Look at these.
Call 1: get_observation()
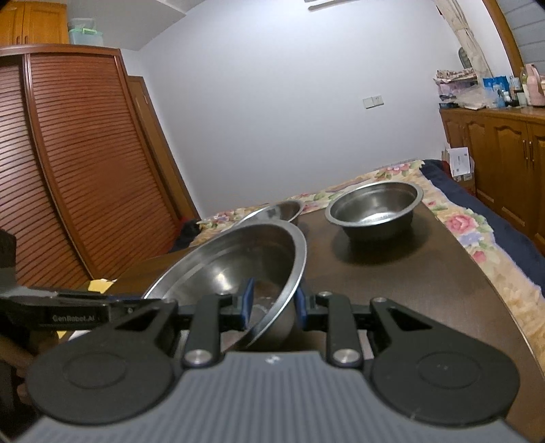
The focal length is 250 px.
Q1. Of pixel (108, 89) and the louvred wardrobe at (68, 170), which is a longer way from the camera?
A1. pixel (108, 89)

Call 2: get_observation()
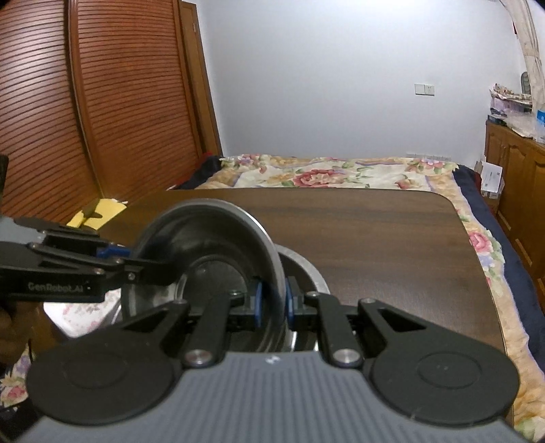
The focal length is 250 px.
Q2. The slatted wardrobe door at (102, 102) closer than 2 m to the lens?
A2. Yep.

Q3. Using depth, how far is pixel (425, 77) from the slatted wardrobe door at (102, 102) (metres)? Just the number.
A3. 2.09

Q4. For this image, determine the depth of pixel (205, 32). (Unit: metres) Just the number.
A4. 1.79

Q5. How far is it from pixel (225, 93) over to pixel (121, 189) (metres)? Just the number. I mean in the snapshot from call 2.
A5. 1.57

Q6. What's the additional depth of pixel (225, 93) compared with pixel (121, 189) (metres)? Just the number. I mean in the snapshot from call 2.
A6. 1.14

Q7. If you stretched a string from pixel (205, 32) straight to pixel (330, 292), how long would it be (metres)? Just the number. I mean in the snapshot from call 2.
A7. 2.55

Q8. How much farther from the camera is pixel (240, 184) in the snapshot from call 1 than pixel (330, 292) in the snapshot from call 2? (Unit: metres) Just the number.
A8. 2.04

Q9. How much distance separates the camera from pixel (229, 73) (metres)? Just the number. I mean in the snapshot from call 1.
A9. 1.86

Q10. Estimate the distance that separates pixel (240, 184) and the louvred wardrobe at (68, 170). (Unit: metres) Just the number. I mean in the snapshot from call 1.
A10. 1.59

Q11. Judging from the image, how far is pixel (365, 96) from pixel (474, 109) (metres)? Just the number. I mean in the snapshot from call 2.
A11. 0.96

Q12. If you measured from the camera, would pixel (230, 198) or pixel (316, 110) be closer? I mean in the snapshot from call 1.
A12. pixel (316, 110)

